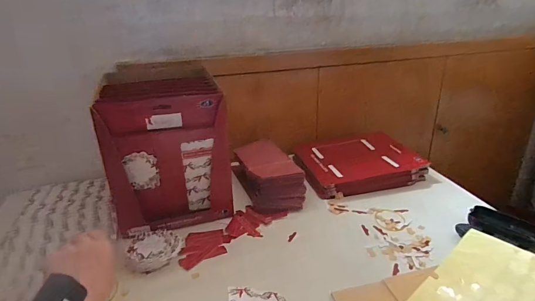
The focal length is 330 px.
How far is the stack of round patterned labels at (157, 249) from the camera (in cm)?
53.5
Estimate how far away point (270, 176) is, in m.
0.682
